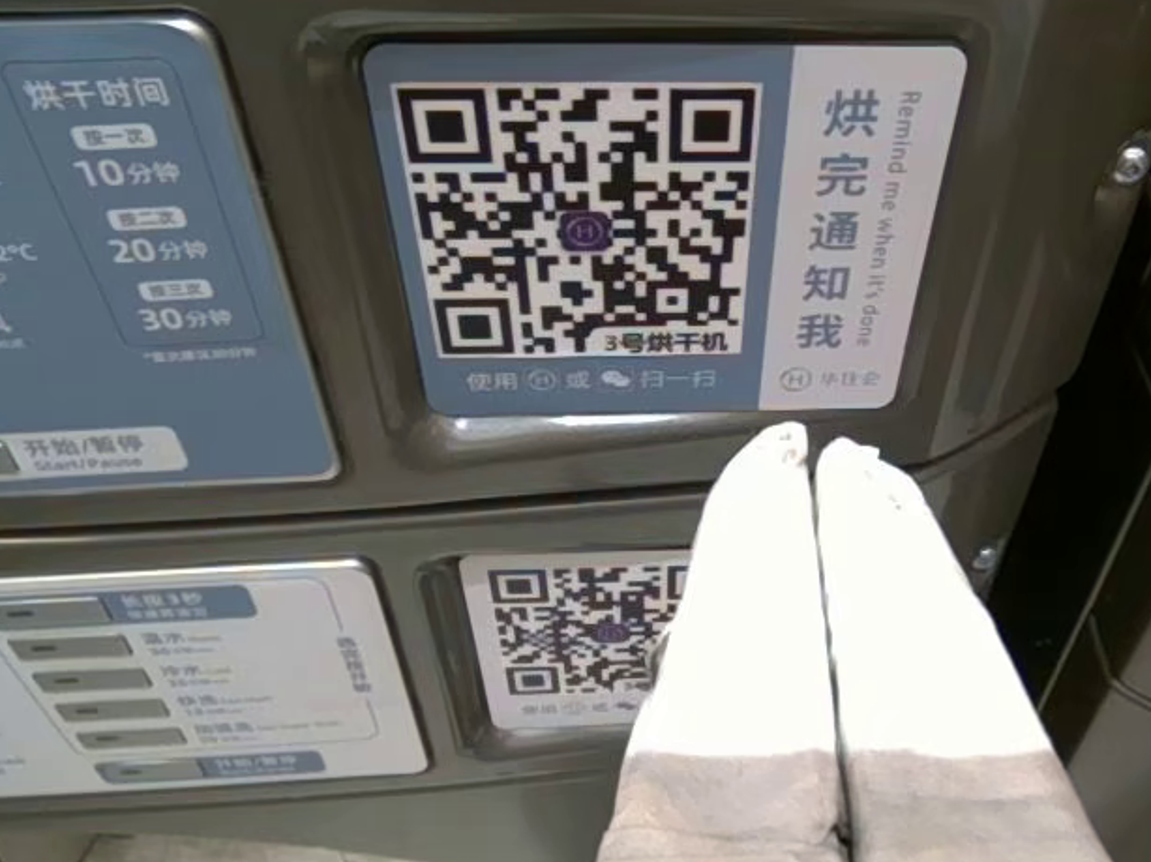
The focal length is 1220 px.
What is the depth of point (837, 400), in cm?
27.8
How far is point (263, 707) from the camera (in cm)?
34.0
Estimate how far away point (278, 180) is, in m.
0.214
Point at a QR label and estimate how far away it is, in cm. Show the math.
Location: (576, 177)
Edges: (412, 222), (750, 219)
Size in pixels = √((750 - 412)² + (222 - 219)²) = 338 px
True size ≈ 6.4 cm
Distance from the camera = focal length · true size / size in pixels = 1220 · 6.4 / 338 = 23.1 cm
